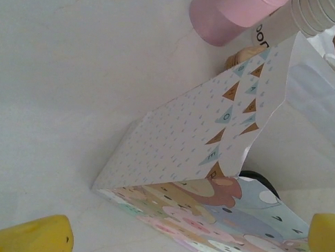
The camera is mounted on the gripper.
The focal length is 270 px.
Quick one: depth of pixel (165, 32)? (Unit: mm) Depth: 458 millimeters.
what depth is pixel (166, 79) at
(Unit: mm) About 438 millimeters.
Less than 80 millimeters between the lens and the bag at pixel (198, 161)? no
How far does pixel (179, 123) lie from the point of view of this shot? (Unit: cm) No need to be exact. 22 centimeters.
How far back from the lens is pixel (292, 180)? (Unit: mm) Roughly 323 millimeters from the viewpoint.
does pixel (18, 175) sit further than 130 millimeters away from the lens yes
